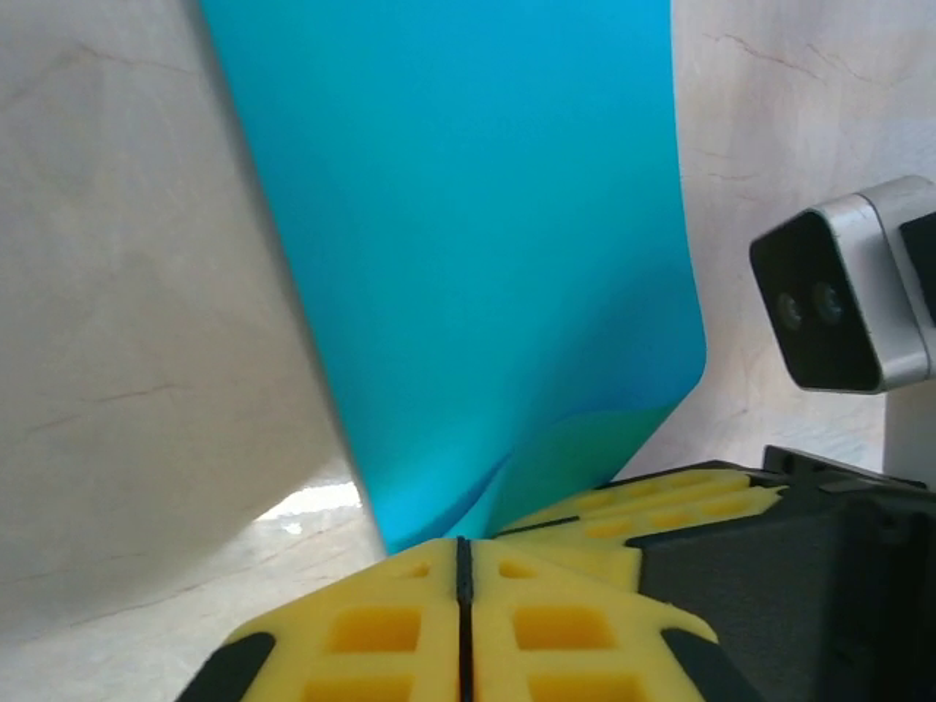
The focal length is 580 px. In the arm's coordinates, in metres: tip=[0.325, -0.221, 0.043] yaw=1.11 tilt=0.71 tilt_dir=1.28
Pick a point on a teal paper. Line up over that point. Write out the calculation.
Teal paper: at (465, 157)
Going straight down, the gripper lands at: (380, 503)
Offset right in the image ≈ 0.020 m
Offset up in the image ≈ 0.063 m
Image right, in the arm's axes = (cos(yaw), sin(yaw)) = (cos(1.11), sin(1.11)) = (0.445, 0.896)
Image up, in the arm's axes = (-sin(yaw), cos(yaw)) = (-0.896, 0.445)
Move = offset right * image right + offset up * image up = 0.020 * (0.445, 0.896) + 0.063 * (-0.896, 0.445) = (-0.048, 0.046) m
Target = tip + move = (0.325, -0.221) + (-0.048, 0.046) = (0.277, -0.175) m
Distance to move = sqrt((-0.048)^2 + 0.046^2) = 0.066 m
Lined up before moving (within 0.02 m)? 0.066 >= 0.02, so no
